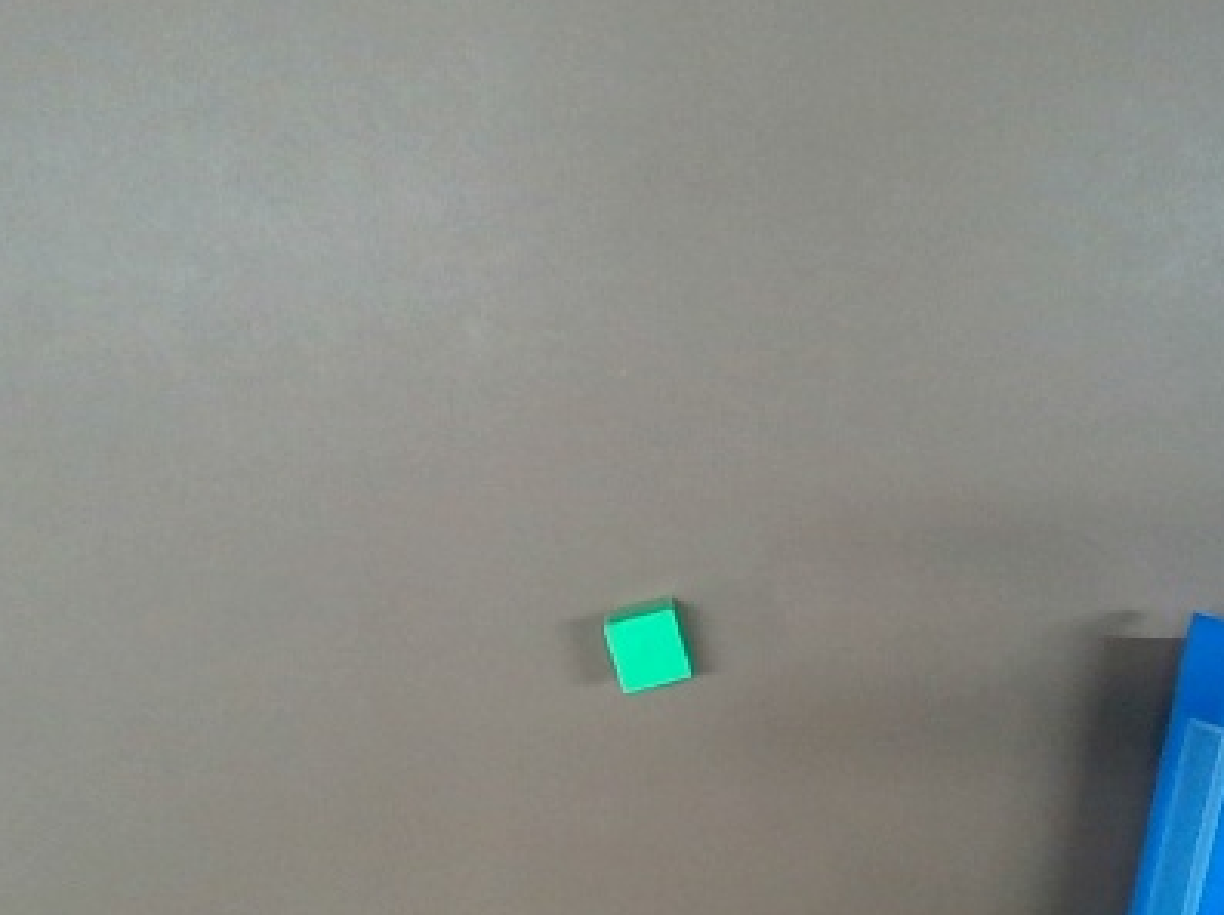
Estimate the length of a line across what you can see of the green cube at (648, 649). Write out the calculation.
Physical span ≈ 4.0 cm
Edge pixels: (638, 608), (657, 685)
Span in the image = √((657 - 638)² + (685 - 608)²) = 79 px
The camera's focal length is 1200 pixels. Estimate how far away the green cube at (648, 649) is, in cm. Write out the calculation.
Distance = focal length · physical span / span in the image = 1200 · 4.0 / 79 = 60.8 cm
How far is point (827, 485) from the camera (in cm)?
59.2
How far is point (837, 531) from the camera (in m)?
0.597
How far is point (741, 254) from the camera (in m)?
0.568
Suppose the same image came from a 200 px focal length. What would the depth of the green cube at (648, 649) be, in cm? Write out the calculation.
Distance = focal length · physical span / span in the image = 200 · 4.0 / 79 = 10.1 cm
